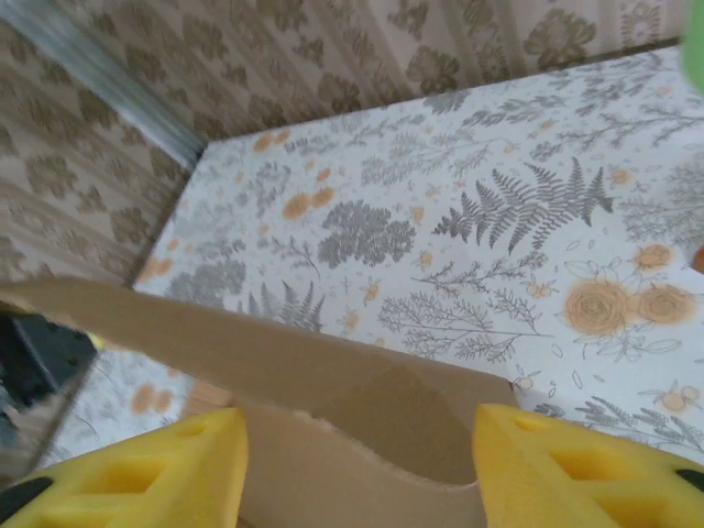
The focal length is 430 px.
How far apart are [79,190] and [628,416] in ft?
2.49

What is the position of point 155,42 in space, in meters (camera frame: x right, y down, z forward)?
(-0.286, -0.317, 0.610)

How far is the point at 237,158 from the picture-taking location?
0.70 m

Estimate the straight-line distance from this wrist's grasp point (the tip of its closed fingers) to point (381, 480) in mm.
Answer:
265

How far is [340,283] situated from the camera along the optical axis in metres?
0.46

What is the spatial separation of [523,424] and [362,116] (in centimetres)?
55.5

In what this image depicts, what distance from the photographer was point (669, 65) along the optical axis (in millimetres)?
390

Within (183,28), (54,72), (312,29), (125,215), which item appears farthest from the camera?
(125,215)

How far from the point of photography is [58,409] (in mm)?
604

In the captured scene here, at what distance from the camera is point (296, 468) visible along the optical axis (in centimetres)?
36.4

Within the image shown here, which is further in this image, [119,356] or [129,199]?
[129,199]

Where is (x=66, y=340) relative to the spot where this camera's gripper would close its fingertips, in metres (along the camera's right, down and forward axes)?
(-0.191, 0.015, 0.186)

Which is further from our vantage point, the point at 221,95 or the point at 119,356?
the point at 221,95

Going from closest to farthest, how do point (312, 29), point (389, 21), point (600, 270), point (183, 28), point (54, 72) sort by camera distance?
point (600, 270), point (389, 21), point (312, 29), point (183, 28), point (54, 72)

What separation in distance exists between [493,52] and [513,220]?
212 mm

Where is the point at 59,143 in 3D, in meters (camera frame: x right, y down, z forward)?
(-0.449, -0.182, 0.645)

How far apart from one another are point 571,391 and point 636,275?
100 mm

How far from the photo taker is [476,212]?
416mm

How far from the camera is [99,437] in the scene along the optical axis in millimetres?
531

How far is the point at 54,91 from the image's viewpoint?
2.086 feet

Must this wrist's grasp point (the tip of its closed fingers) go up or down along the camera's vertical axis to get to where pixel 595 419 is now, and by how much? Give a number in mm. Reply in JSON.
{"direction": "down", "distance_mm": 70}

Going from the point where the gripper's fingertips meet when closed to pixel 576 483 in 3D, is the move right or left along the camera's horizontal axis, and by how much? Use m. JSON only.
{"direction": "right", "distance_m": 0.030}

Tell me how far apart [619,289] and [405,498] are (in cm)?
22.2

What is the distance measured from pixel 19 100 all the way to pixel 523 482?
0.78 m

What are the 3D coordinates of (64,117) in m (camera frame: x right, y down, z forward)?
(-0.444, -0.224, 0.648)

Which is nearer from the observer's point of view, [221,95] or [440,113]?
[440,113]

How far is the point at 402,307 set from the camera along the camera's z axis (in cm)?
40.6
